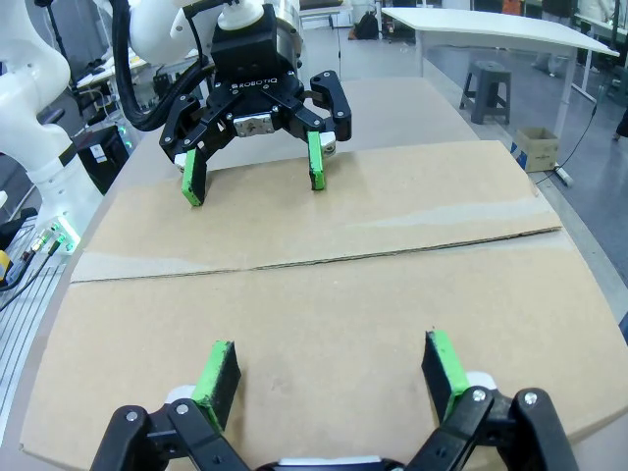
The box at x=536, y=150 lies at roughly 65.4 inches from the camera.
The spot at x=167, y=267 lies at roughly 8.5 inches from the camera.
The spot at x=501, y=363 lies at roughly 5.7 inches from the camera.
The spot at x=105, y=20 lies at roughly 129.0 inches from the camera.
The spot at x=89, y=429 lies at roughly 5.1 inches from the camera.
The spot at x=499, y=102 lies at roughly 86.1 inches from the camera.
